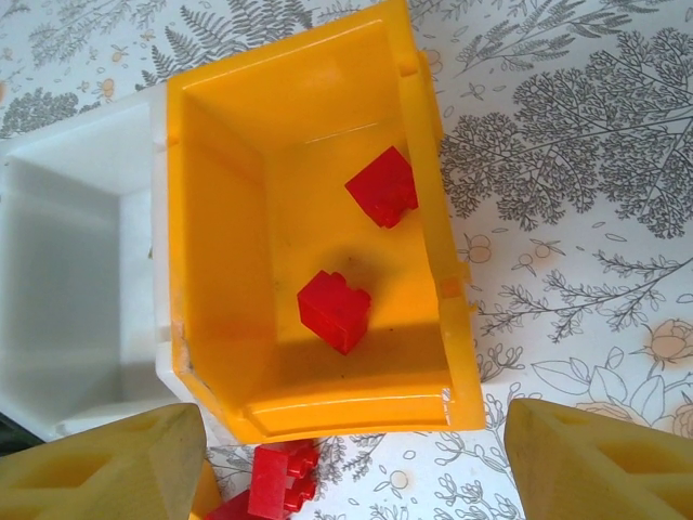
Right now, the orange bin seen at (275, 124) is 18.6cm from the gripper tips.
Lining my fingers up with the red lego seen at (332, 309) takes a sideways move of 0.8cm to the left.
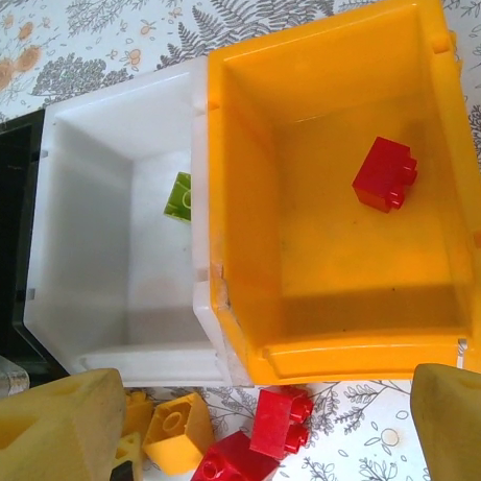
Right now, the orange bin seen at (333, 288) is 15.8cm from the gripper tips.
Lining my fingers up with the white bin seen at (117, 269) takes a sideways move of 10.5cm to the left.
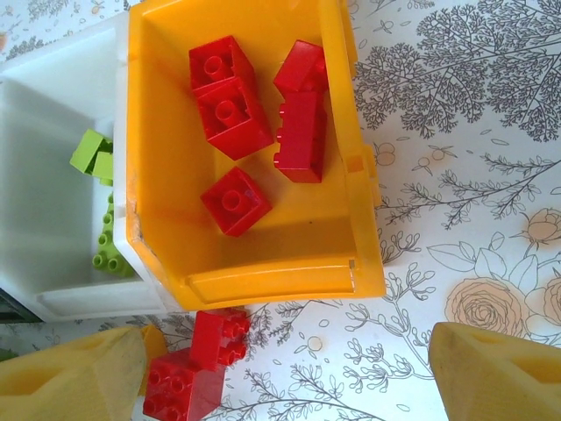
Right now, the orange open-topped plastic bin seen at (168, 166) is 14.0cm from the gripper tips.
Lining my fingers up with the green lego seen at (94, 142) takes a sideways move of 14.2cm to the left.
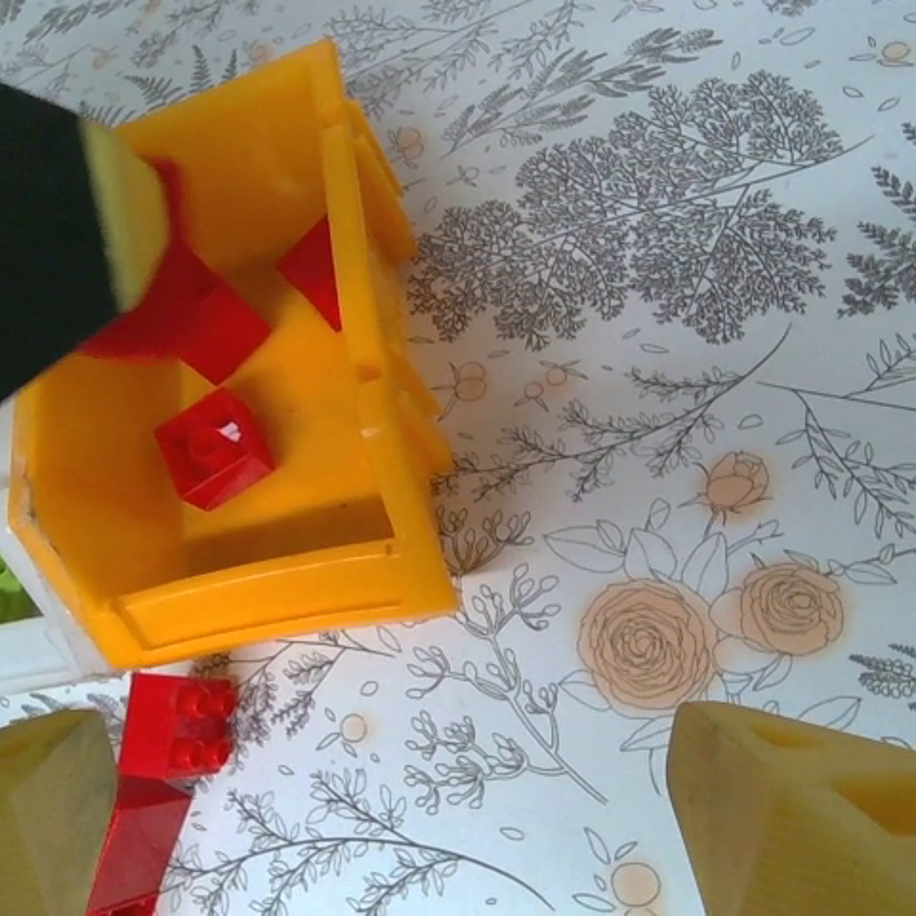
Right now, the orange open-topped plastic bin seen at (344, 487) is 18.0cm from the gripper tips.
